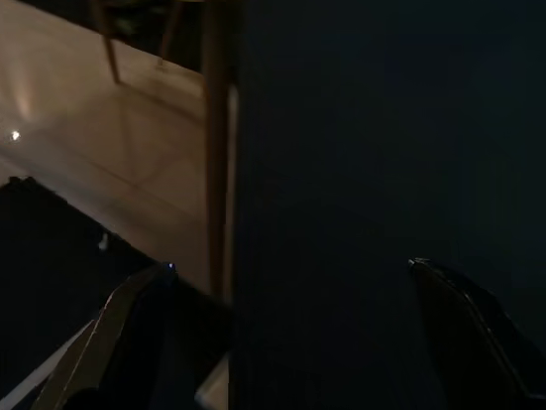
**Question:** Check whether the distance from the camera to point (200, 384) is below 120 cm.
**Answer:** yes

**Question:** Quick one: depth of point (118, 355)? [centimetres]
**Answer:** 7

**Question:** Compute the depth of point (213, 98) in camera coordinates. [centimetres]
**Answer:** 67

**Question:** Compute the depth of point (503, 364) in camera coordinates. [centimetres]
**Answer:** 7

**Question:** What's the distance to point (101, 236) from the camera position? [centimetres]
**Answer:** 111

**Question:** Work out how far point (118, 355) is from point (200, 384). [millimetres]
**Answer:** 817

